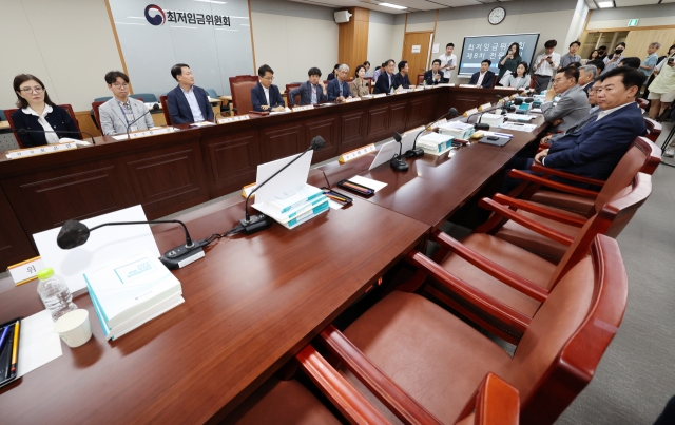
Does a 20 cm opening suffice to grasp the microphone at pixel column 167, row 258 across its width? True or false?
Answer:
true
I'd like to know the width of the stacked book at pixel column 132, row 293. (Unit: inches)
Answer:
8.1 in
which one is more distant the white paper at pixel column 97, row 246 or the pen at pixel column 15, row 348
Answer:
the white paper
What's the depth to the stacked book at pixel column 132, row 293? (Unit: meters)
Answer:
0.805 m
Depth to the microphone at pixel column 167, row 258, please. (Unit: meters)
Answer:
0.976 m
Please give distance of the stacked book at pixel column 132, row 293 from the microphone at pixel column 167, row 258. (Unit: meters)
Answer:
0.181 m
